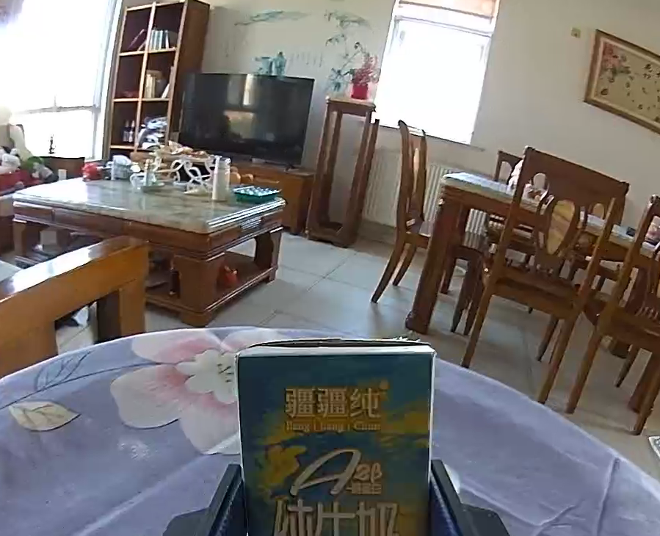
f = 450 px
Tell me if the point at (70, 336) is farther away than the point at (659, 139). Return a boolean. False
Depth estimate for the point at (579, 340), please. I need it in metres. Approximately 2.50 metres
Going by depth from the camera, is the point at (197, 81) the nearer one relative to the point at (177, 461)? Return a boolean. False
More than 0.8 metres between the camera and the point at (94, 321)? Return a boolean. True
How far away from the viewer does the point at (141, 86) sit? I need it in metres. Approximately 3.84 metres
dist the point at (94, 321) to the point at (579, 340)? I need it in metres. Approximately 2.62 metres
